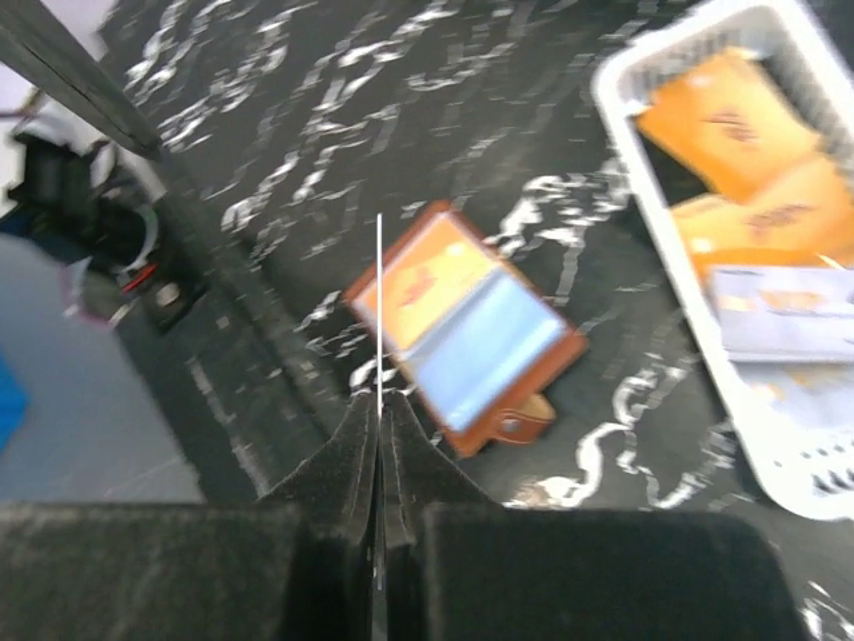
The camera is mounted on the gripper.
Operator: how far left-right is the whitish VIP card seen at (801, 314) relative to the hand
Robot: 21.4 cm to the right, roughly.
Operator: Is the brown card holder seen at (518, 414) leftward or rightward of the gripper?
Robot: Confirmed: right.
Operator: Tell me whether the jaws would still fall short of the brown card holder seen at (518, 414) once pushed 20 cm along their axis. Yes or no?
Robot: no
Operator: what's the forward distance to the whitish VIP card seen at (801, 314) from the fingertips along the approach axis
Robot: About 10.8 cm, forward only.
